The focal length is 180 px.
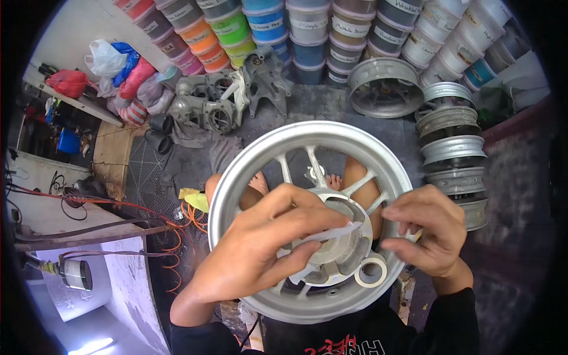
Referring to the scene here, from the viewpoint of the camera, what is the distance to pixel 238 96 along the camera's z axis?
0.798 meters

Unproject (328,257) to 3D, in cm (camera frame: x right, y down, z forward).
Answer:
(7.0, 13.3, 26.8)

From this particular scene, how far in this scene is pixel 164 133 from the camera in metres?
0.900

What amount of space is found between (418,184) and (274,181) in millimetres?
727

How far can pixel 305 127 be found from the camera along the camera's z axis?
262 mm

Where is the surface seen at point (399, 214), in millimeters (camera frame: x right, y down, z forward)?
(94, 32, 126)

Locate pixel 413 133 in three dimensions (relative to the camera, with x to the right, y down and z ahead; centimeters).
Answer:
(69.6, -22.5, 78.5)

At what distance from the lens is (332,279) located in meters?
0.231

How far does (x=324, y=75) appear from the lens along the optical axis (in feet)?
2.825

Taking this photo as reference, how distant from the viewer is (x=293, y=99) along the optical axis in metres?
0.890

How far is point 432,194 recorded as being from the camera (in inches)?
4.69

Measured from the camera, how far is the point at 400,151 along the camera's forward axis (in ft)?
2.560

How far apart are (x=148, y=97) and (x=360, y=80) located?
3.923 ft

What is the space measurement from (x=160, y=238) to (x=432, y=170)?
5.278 feet

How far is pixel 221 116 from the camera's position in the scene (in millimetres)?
826

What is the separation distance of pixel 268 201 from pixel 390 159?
219 mm

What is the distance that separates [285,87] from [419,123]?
63.6 cm
